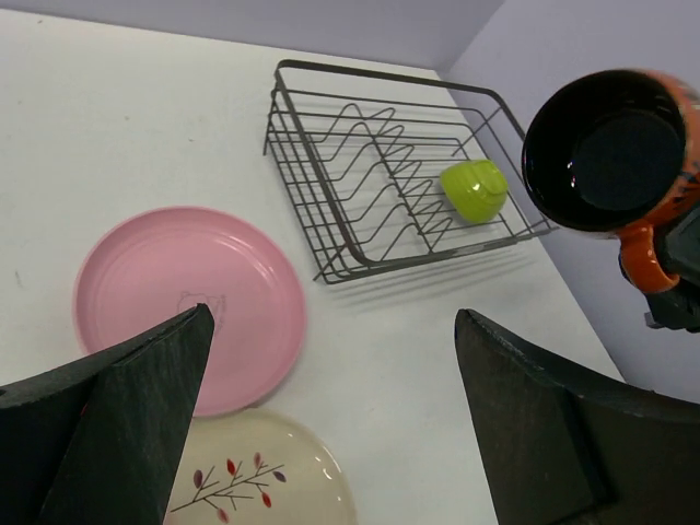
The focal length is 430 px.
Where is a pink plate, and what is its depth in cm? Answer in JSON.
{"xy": [171, 259], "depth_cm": 41.2}
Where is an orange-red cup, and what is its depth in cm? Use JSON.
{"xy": [610, 150], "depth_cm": 20.7}
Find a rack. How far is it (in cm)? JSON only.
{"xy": [361, 152], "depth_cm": 62.3}
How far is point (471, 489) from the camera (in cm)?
45.7
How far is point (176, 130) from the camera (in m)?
0.48
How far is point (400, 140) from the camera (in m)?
0.69
